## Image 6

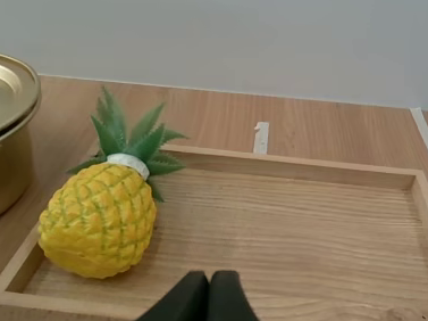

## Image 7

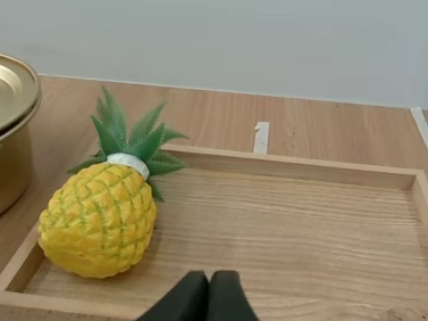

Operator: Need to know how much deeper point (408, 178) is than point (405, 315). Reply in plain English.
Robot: Measured from the camera, point (408, 178) sits behind point (405, 315) by 8.7 cm.
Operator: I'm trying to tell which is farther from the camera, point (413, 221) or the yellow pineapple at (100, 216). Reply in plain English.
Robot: Of the pair point (413, 221) and the yellow pineapple at (100, 216), the one farther out is point (413, 221).
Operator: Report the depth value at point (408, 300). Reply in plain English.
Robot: Along the camera's viewing axis, point (408, 300) is 24.8 cm out.
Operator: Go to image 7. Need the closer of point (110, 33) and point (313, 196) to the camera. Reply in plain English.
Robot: Looking at point (110, 33) and point (313, 196), what sits nearer the lens is point (313, 196).
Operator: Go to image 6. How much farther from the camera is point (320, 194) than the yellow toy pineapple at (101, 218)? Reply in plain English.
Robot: Taking the yellow toy pineapple at (101, 218) as the reference, point (320, 194) is farther away by 9.6 cm.
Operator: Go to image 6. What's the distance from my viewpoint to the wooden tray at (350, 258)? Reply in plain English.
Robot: From where the picture was taken, the wooden tray at (350, 258) is about 27.6 cm away.
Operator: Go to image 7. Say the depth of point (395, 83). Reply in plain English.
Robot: The depth of point (395, 83) is 45.1 cm.
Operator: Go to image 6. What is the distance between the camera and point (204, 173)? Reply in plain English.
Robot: Point (204, 173) has a depth from the camera of 34.9 cm.
